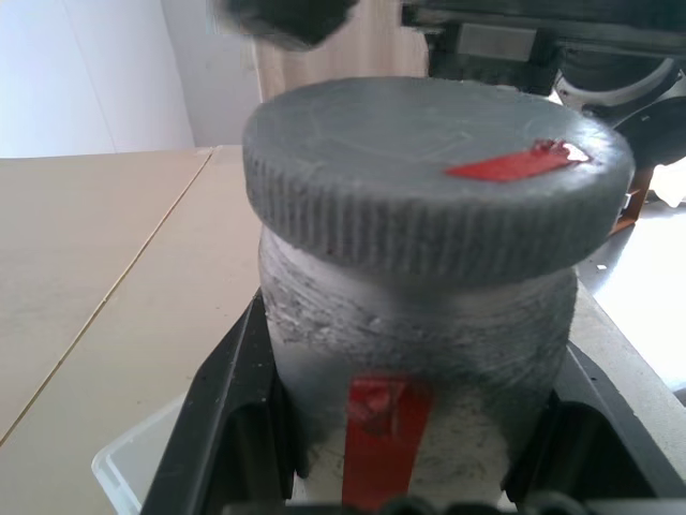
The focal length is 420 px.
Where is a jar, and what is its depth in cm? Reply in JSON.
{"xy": [413, 355], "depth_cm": 5.4}
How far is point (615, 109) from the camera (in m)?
0.24
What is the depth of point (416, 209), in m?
0.05
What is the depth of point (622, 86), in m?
0.22
